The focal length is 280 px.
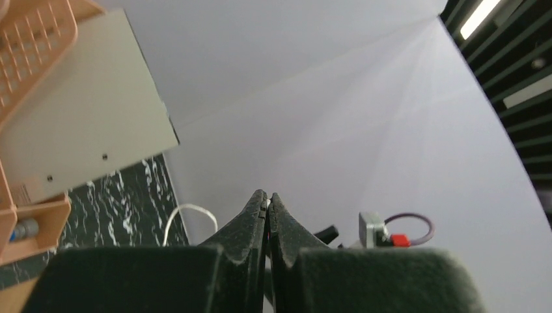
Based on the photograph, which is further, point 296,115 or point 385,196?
point 296,115

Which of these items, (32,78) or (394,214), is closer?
(32,78)

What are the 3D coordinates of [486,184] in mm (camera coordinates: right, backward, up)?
(610, -786, -70)

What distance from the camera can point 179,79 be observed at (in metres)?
0.916

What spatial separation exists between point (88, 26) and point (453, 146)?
91.6cm

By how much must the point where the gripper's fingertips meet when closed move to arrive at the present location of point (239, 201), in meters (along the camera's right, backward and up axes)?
(-0.101, -0.789, -0.121)

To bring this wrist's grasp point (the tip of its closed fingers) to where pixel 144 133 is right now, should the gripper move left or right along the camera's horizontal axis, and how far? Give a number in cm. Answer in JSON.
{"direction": "left", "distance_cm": 19.4}

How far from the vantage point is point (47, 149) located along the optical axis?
1.392 feet

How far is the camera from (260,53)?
889 millimetres

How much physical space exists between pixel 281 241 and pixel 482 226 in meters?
0.931

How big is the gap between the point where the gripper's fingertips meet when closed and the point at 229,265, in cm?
10.9

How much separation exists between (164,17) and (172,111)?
29.1 centimetres

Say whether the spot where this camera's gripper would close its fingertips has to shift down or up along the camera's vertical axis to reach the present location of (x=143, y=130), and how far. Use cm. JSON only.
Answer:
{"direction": "up", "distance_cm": 6.2}

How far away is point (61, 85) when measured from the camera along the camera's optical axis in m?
0.431

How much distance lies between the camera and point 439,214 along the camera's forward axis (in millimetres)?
806

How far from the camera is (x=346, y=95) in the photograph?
0.893 meters

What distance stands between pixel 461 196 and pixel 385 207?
209 mm

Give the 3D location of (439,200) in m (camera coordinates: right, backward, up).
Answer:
(0.489, -0.809, -0.119)

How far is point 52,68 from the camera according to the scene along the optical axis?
1.396ft

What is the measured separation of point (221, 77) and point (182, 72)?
125 mm

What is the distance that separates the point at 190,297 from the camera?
3.0cm

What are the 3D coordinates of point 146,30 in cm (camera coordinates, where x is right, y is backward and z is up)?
(-36.5, -81.6, 37.7)

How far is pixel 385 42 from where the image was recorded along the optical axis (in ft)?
2.894

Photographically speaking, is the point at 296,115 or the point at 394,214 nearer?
the point at 394,214

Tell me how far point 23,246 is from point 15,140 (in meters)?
0.175
